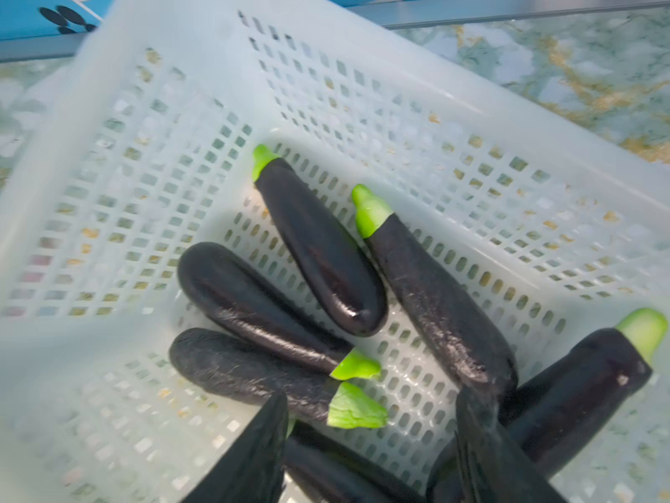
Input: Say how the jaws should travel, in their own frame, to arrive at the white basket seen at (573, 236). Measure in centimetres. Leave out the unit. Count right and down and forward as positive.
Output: [10.6, -2.7, 7.0]
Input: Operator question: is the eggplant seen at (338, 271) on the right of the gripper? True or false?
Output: false
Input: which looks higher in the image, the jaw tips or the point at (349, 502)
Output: the jaw tips
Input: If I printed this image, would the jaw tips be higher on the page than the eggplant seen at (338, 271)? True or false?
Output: false
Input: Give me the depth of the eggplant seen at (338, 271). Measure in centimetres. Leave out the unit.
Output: 17.9
